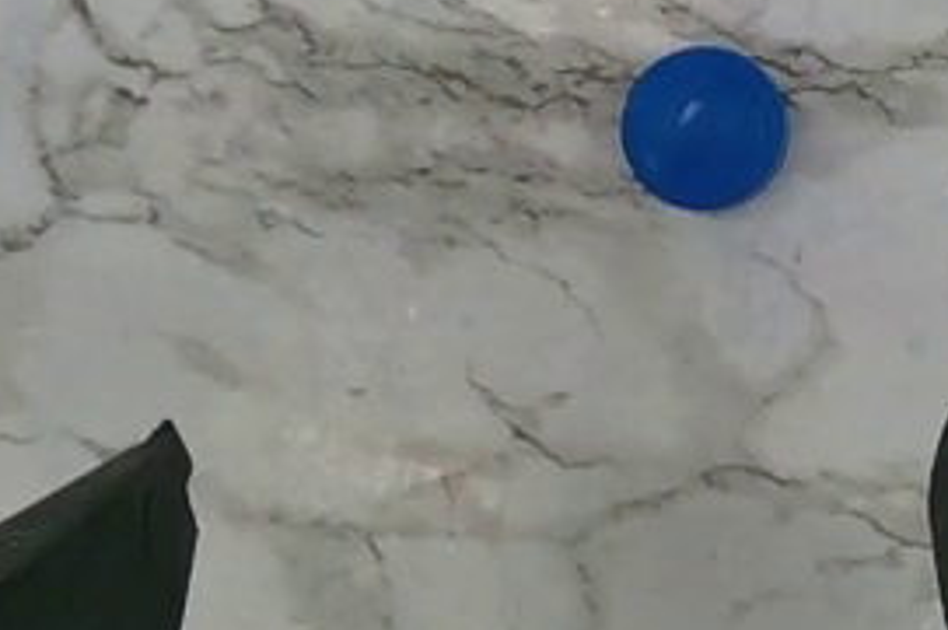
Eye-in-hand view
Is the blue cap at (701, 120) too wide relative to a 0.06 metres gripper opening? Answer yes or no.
No.
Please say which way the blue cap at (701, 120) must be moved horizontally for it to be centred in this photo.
Left.
